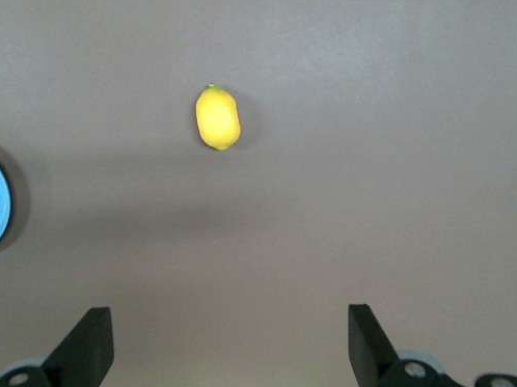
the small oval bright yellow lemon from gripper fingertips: 15.3 inches
